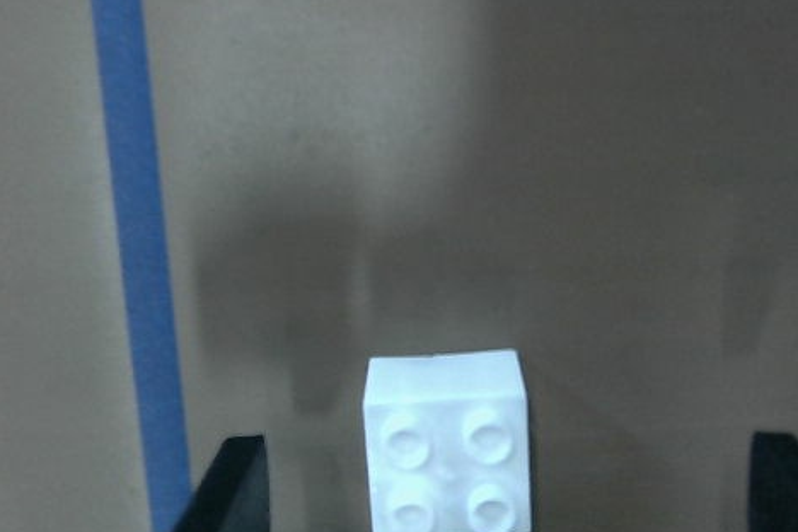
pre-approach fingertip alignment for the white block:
1.4 centimeters left / 0.6 centimeters up
